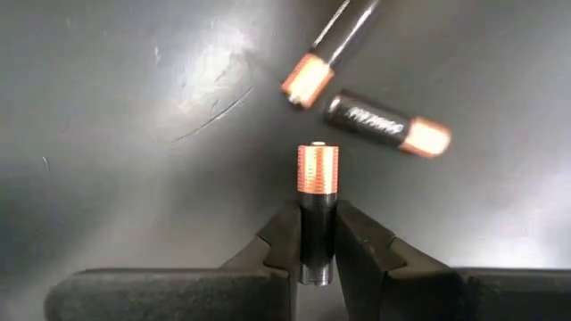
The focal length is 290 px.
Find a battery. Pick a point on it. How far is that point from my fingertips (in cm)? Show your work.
Where the fingertips would meet: pixel (314, 214), depth ~ 11.0 cm
Battery: pixel (318, 179), depth ~ 9.7 cm
Forward = object depth - fingertip depth = 9.7 - 11.0 = -1.3 cm
Right of the fingertips ~ 0.0 cm
Down from the fingertips ~ -1.4 cm
Straight-line distance = sqrt(forward**2 + right**2 + down**2) = sqrt((-1.3)**2 + 0.0**2 + (-1.4)**2) = 1.9 cm
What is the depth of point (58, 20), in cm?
11.6
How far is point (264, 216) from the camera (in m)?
0.14
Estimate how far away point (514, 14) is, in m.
0.13
